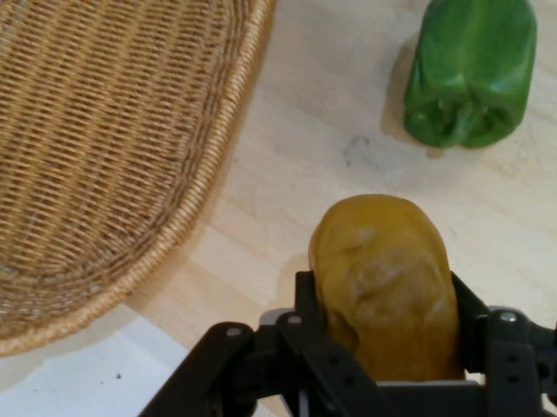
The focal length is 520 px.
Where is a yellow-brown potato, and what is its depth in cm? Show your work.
Pixel: (383, 283)
Endpoints: (321, 306), (450, 278)
Apparent size = sqrt((450 - 321)**2 + (306 - 278)**2) = 132 px
True size ~ 4.0 cm
Depth = focal length * true size / apparent size = 520 * 4.0 / 132 = 15.8 cm
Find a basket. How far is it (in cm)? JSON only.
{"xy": [104, 155], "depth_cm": 34.5}
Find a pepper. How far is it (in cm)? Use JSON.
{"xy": [470, 74], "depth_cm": 26.6}
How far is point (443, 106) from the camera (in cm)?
28.4
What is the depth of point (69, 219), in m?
0.34
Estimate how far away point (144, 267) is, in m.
0.27
